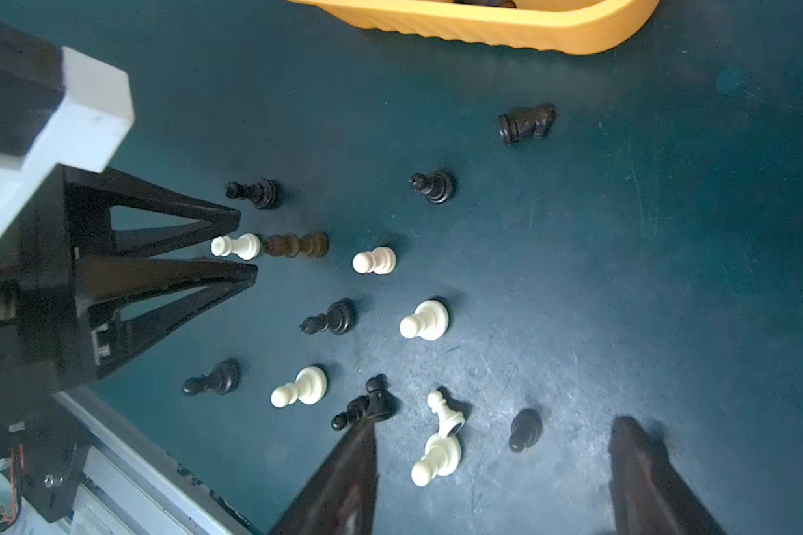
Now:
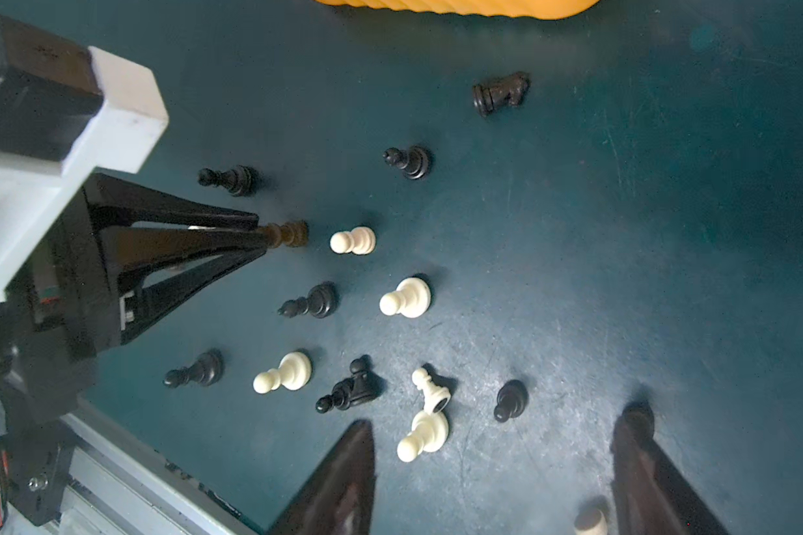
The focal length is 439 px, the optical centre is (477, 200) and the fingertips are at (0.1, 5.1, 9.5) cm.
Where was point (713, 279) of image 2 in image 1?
[732, 321]
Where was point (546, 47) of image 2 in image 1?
[573, 80]
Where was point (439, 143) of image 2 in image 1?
[463, 169]
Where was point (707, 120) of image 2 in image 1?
[731, 162]
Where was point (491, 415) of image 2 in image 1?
[505, 443]
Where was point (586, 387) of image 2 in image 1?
[601, 421]
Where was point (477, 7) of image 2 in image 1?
[506, 40]
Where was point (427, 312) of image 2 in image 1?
[445, 335]
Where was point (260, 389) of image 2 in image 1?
[277, 403]
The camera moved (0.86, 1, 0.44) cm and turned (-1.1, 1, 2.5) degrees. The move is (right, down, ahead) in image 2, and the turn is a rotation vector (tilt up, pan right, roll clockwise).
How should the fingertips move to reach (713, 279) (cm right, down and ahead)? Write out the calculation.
Match in image 1: (732, 321)
Lens distortion: small, but non-square pixels can throw off triangulation
Estimated depth ≈ 21.5 cm
Right of the camera ≈ 11.5 cm
Down from the camera ≈ 3.6 cm
Offset = (right, down, depth) − fingertips = (11.5, 3.6, 21.5) − (0.1, 5.1, 9.5) = (11.4, -1.5, 12.0) cm
Between the fingers? no
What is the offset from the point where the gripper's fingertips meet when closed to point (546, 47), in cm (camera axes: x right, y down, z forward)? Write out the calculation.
Match in image 1: (573, 80)
Lens distortion: small
Corrected for the turn = (573, 80) rotated by (1.1, -1, -2.5) degrees = (560, 67)
Parallax in y = 67 − 47 = 20 px
Pixels from centre = 67 − 200 = -133 px
Depth = (focal length × move down − pixels from centre × move ahead) ÷ parallax = (439 × 1 − (-133) × 0.44) ÷ 20 = (439 − (-58.52)) ÷ 20 = 497.52 ÷ 20 = 24.9 cm
Right of the camera ≈ 3.9 cm
Down from the camera ≈ -8.1 cm
Offset = (right, down, depth) − fingertips = (3.9, -8.1, 24.9) − (0.1, 5.1, 9.5) = (3.8, -13.2, 15.4) cm
Between the fingers? no
